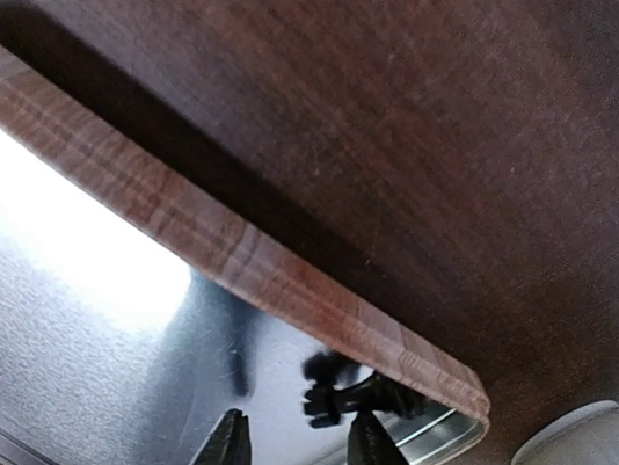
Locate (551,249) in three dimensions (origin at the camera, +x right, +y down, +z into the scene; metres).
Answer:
(0.057, 0.005, 0.081)

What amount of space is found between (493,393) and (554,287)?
4.1 centimetres

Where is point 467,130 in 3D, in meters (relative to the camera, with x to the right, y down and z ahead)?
(0.029, -0.018, 0.067)

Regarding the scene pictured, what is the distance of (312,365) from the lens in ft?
0.302

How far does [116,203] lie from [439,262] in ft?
0.209

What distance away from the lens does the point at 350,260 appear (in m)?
0.080

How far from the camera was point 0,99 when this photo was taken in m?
0.048

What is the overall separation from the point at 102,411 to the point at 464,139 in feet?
0.424

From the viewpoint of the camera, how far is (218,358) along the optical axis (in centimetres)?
9.2

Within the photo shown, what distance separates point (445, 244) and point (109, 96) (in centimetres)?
7.2

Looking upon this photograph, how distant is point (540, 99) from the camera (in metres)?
0.064

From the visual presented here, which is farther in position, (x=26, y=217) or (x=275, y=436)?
(x=275, y=436)

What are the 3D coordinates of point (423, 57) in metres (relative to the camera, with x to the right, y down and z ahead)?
(0.020, -0.029, 0.061)

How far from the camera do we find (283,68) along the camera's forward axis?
6.1 cm

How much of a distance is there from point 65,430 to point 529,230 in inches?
6.52

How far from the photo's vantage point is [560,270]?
84 mm

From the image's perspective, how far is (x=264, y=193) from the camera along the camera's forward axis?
0.072 metres

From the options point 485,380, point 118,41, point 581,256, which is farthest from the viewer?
point 485,380

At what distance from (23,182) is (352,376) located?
89mm

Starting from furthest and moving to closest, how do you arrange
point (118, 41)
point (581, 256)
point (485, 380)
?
point (485, 380) > point (581, 256) > point (118, 41)

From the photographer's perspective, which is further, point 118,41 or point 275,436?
point 275,436

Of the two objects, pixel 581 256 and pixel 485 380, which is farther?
pixel 485 380

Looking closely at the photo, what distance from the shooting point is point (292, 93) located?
0.063 meters
